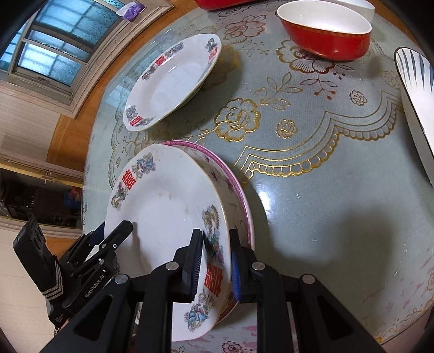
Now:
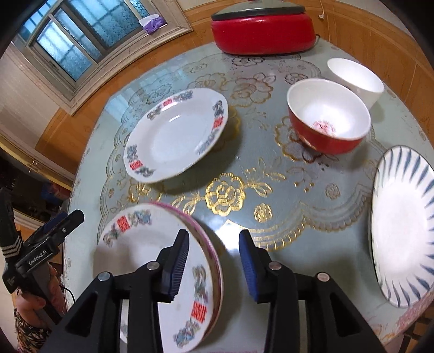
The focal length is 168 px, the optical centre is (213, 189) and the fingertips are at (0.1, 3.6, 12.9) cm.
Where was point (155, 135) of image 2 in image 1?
[152, 90]
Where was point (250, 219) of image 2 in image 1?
[272, 137]
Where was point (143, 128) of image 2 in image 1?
[139, 88]
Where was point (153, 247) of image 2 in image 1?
[163, 199]
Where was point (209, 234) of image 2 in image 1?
[225, 162]
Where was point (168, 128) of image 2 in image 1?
[164, 80]
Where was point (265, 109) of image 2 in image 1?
[262, 39]
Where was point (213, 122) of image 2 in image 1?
[209, 57]
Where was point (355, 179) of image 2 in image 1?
[378, 86]
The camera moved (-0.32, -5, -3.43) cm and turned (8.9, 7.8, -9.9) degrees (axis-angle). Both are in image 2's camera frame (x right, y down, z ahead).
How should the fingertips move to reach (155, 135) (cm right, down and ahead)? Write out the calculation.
Same point in image 1: (152, 90)
Lens distortion: too large to triangulate
Depth by eye ≈ 28.7 cm
Right of the camera ≈ -10.8 cm
Down from the camera ≈ -10.2 cm
From the fingertips = (right, down, depth) − fingertips = (-10.8, -10.2, 28.7) − (0.1, 3.6, 12.9) = (-10.9, -13.8, 15.8) cm
Between the fingers? no
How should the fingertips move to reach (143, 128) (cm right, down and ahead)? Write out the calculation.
Same point in image 1: (139, 88)
Lens distortion: too large to triangulate
Depth by eye ≈ 28.5 cm
Right of the camera ≈ -13.4 cm
Down from the camera ≈ -11.7 cm
From the fingertips = (right, down, depth) − fingertips = (-13.4, -11.7, 28.5) − (0.1, 3.6, 12.9) = (-13.5, -15.3, 15.6) cm
Between the fingers? no
